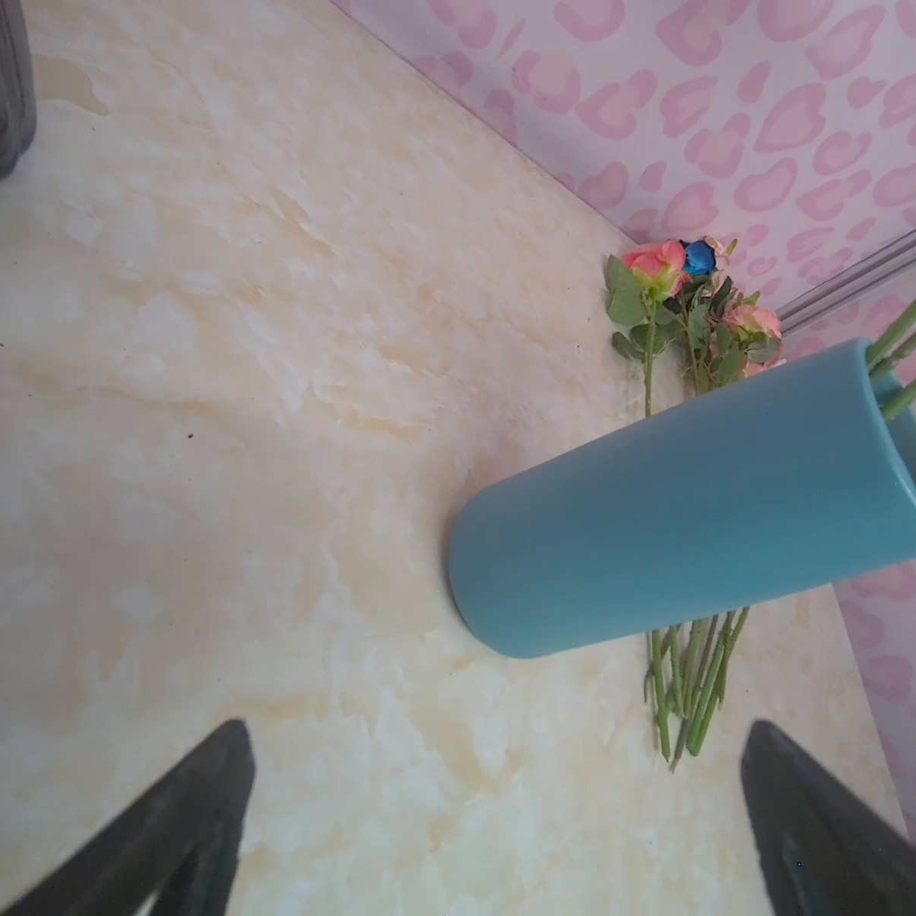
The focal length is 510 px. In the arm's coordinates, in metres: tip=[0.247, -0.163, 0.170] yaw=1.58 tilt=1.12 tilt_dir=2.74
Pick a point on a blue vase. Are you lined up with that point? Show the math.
Blue vase: pixel (758, 494)
Where the gripper would land if lowered vertically: (225, 764)
Error right in the picture ≈ 0.106 m
Error up in the picture ≈ 0.073 m
Picture right, in the arm's axes = (cos(yaw), sin(yaw)) = (cos(1.58), sin(1.58)) = (-0.009, 1.000)
Picture up, in the arm's axes = (-sin(yaw), cos(yaw)) = (-1.000, -0.009)
Move = error right × picture right + error up × picture up = 0.106 × (-0.009, 1.000) + 0.073 × (-1.000, -0.009) = (-0.074, 0.105) m
Target = tip + move = (0.247, -0.163) + (-0.074, 0.105) = (0.173, -0.058) m
Length of the move = √((-0.074)² + 0.105²) = 0.128 m
Lined up (within 0.02 m)? 0.128 ≥ 0.02, so no
